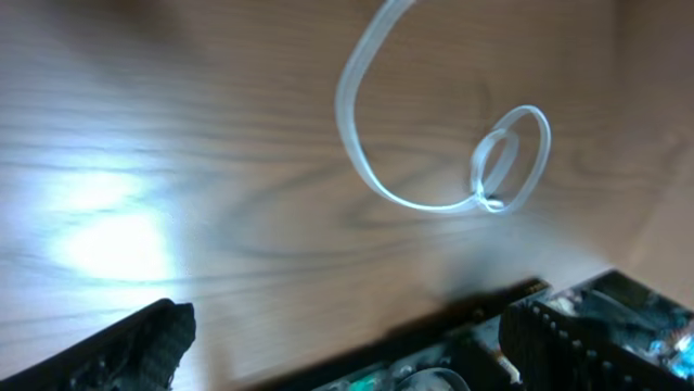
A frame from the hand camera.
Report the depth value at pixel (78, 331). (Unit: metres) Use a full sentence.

The distance from the camera to pixel (78, 331) is 0.200 m.

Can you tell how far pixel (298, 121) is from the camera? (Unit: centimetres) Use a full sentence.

The range from the camera to pixel (298, 121) is 21.5 cm.

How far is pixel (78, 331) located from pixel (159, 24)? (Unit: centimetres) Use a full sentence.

The real-world distance between pixel (78, 331) and pixel (159, 24) is approximately 17.5 cm.

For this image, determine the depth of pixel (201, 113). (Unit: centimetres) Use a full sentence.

Looking through the camera, pixel (201, 113) is about 18.4 cm away.

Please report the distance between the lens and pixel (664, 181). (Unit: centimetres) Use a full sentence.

The range from the camera to pixel (664, 181) is 64.7 cm.

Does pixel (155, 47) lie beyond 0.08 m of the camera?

Yes

